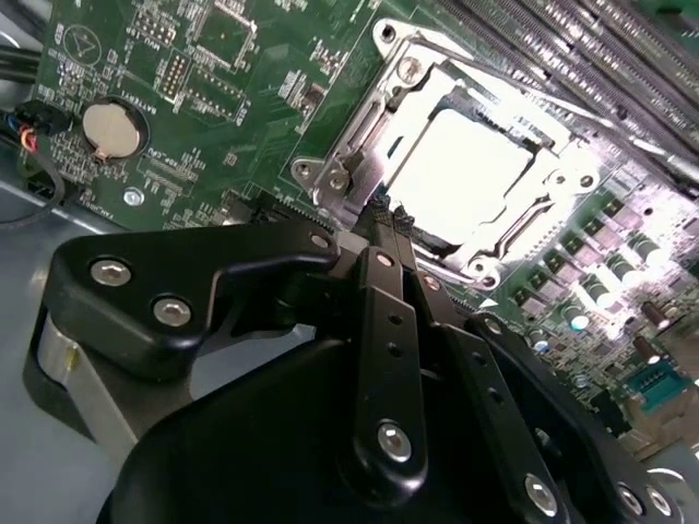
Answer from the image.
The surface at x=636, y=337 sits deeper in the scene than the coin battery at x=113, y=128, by 5 centimetres.
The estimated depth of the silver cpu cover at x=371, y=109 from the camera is 15 centimetres.
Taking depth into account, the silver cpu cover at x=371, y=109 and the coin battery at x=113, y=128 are 9 centimetres apart.
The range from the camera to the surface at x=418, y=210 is 17 centimetres.
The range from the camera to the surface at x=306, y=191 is 17 centimetres.
